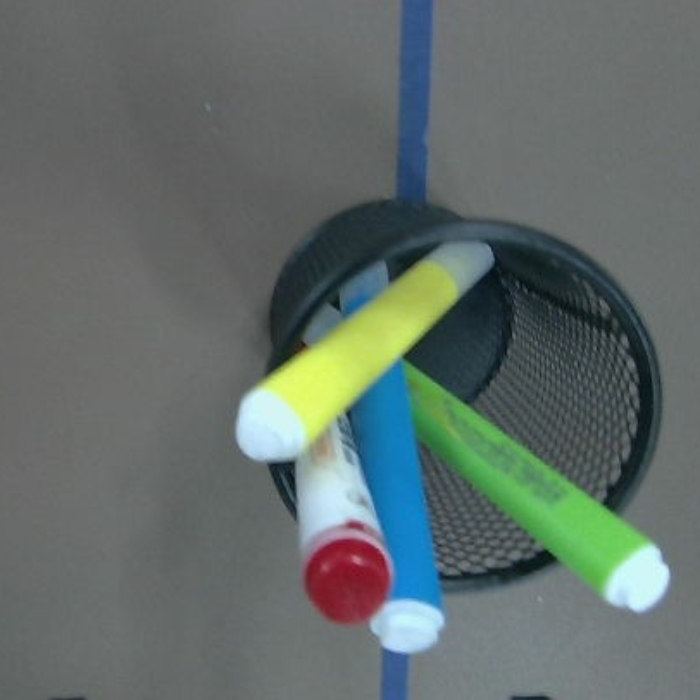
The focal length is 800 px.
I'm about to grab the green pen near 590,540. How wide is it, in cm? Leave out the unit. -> 1.5
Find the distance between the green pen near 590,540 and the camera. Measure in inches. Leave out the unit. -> 6.6
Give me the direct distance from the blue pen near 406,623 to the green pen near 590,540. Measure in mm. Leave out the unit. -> 43
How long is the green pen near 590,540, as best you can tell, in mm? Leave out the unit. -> 79
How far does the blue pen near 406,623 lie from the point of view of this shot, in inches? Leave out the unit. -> 6.4
